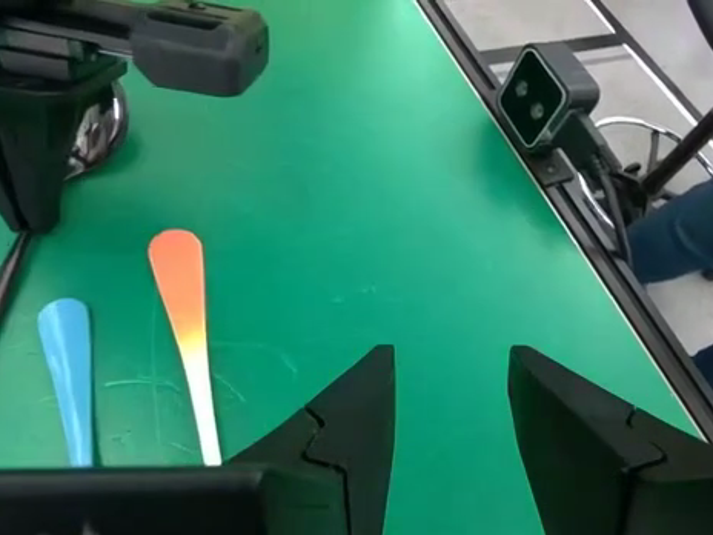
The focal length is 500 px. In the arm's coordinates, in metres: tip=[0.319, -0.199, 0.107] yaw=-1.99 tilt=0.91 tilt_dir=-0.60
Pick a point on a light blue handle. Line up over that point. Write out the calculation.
Light blue handle: at (62, 320)
Spot straight below the gripper: (375, 463)
Error right in the picture ~ -0.130 m
Error up in the picture ~ 0.047 m
Picture right, in the arm's axes = (cos(yaw), sin(yaw)) = (cos(-1.99), sin(-1.99)) = (-0.407, -0.913)
Picture up, in the arm's axes = (-sin(yaw), cos(yaw)) = (0.913, -0.407)
Move = error right * picture right + error up * picture up = -0.130 * (-0.407, -0.913) + 0.047 * (0.913, -0.407) = (0.096, 0.100) m
New position = tip + move = (0.319, -0.199) + (0.096, 0.100) = (0.415, -0.099) m
Length of the move = sqrt(0.096**2 + 0.100**2) = 0.139 m
Lined up already (within 0.02 m)? 0.139 >= 0.02, so no
